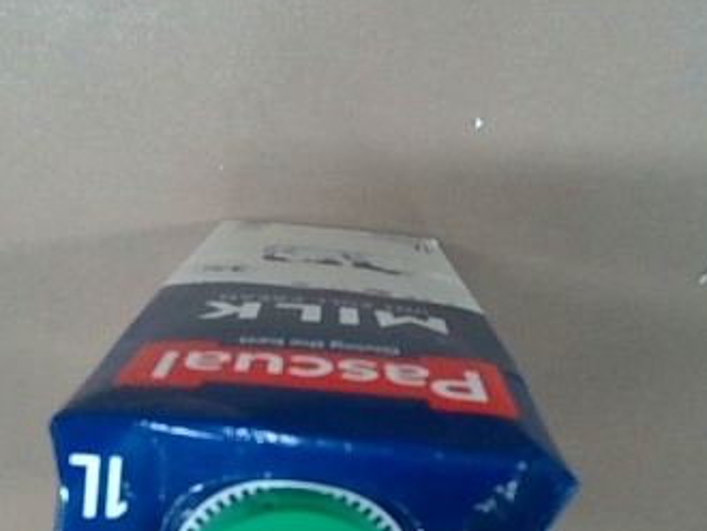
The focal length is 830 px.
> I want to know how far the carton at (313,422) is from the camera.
106mm
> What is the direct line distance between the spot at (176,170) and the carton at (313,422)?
192mm
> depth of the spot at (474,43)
280mm
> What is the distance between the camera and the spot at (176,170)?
283mm
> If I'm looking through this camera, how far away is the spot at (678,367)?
302mm
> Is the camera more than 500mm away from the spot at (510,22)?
no
